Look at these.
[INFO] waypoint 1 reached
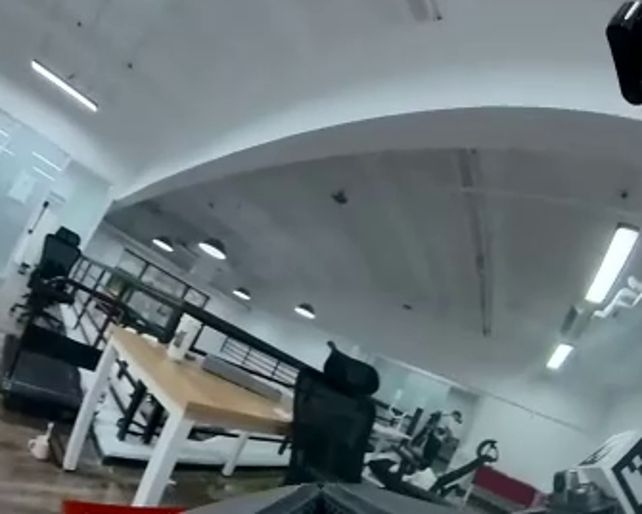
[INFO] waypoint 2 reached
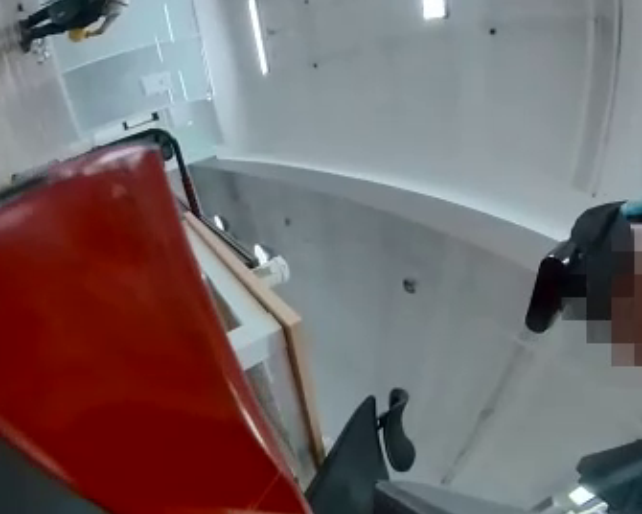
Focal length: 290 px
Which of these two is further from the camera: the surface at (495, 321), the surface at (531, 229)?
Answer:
the surface at (495, 321)
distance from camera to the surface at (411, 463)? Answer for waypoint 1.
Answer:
5.7 feet
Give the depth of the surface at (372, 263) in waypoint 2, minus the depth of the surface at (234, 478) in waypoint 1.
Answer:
9.6 feet
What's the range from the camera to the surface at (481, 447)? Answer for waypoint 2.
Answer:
11.2 feet
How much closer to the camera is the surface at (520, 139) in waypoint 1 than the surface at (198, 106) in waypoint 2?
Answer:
12.6 feet
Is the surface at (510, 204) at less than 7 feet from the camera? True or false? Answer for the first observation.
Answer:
false
